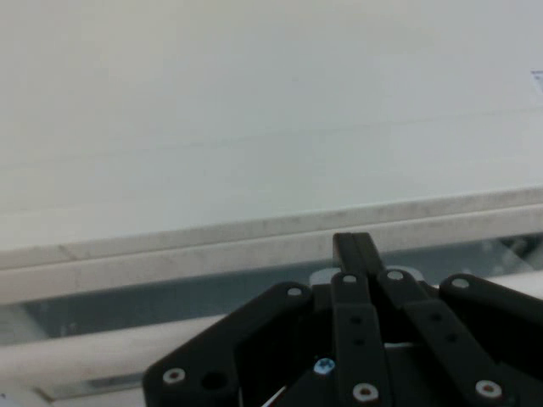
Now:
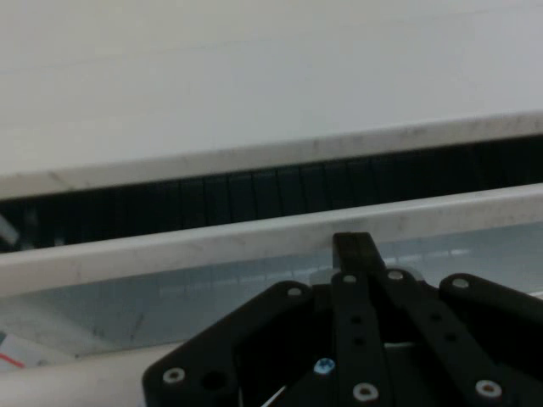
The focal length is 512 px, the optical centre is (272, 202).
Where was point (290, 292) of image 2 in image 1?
on the gripper
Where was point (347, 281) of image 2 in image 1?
on the gripper
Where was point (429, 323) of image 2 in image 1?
on the gripper
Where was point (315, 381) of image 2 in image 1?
on the gripper
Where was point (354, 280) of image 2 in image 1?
on the gripper
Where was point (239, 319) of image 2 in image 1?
on the gripper
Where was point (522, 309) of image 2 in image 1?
on the gripper
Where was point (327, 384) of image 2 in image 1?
on the gripper
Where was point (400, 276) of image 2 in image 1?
on the gripper
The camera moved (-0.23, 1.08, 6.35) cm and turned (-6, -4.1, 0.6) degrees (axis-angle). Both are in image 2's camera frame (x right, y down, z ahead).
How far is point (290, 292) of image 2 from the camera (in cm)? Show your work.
Match in image 1: it moves with the camera, so can't triangulate
Depth ≈ 14.1 cm
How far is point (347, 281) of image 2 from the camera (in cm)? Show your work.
Match in image 1: it moves with the camera, so can't triangulate
Depth ≈ 14.6 cm
